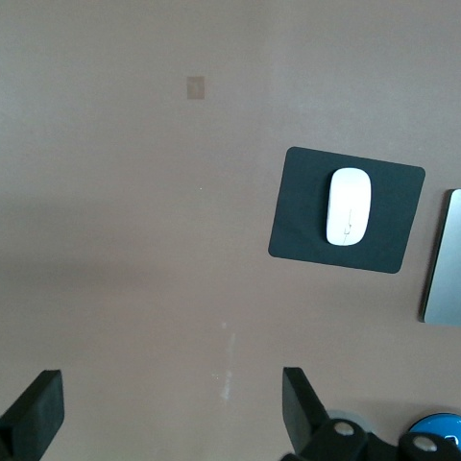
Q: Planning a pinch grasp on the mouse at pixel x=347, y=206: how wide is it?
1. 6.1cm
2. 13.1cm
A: 1
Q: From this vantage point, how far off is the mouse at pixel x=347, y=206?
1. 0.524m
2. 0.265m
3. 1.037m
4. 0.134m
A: 1
